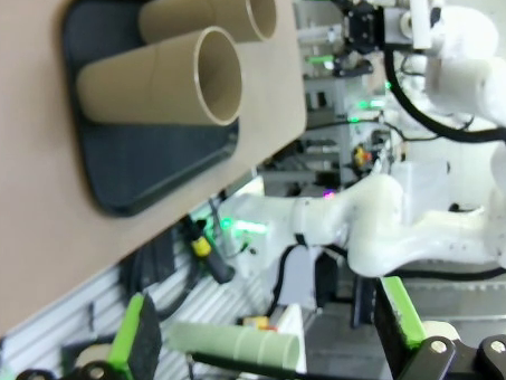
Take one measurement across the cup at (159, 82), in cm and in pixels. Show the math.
Actual span ≈ 7.2 cm
Edges: (159, 43), (159, 123)
Apparent span = 123 - 43 = 80 px
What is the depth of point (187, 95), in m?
0.325
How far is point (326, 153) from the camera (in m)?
2.712
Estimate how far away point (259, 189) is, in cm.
109.4
